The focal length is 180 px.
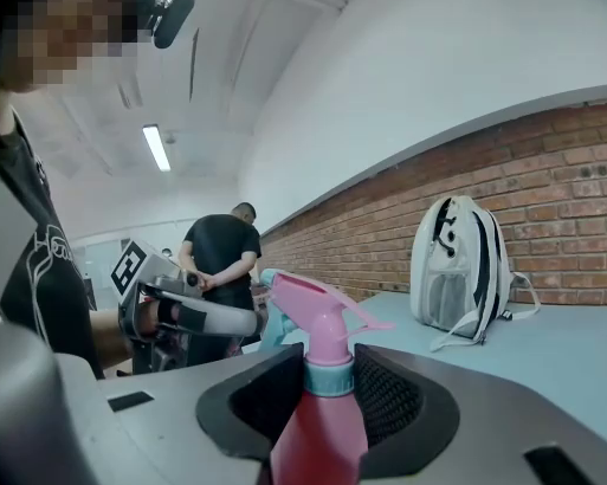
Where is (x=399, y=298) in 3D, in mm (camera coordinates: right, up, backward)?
(479, -280, -787)

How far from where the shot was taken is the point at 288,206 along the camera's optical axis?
68.66 inches

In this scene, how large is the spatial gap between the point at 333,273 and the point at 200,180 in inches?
149.20

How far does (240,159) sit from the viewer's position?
3475mm

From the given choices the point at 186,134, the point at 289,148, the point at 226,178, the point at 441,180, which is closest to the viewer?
the point at 441,180

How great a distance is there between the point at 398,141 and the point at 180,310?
0.894 m

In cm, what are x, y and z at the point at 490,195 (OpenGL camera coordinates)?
(68.9, 20.0, -45.3)

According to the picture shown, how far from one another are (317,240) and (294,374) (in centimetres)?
150.4

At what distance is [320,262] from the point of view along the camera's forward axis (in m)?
1.592

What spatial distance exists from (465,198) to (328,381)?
1.868 feet

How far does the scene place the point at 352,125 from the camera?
0.897 m

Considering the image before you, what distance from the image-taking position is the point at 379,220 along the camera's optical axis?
96.6cm

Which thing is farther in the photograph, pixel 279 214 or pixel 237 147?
pixel 237 147

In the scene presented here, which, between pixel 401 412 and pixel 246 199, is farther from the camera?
pixel 246 199

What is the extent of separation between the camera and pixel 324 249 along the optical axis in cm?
149.3

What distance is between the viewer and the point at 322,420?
78mm

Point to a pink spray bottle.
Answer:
(314, 434)

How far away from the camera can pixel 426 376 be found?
0.168ft
